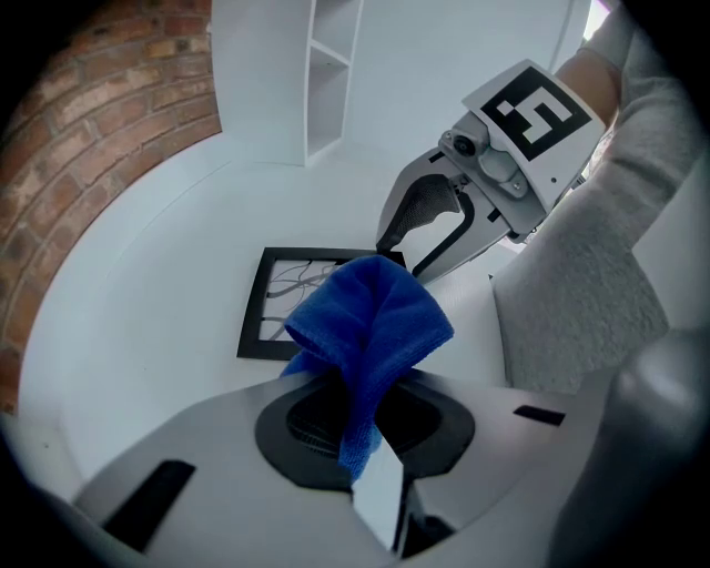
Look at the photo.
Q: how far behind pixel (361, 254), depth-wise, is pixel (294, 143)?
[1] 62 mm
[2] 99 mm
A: [2] 99 mm
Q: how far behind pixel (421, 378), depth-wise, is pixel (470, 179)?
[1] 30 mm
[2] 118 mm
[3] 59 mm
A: [1] 30 mm
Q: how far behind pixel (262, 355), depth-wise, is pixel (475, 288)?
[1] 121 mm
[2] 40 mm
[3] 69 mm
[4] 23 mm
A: [3] 69 mm
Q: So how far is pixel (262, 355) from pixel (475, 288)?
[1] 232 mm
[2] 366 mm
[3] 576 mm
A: [1] 232 mm
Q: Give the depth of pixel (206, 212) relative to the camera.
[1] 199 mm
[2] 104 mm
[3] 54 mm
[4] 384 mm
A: [1] 199 mm
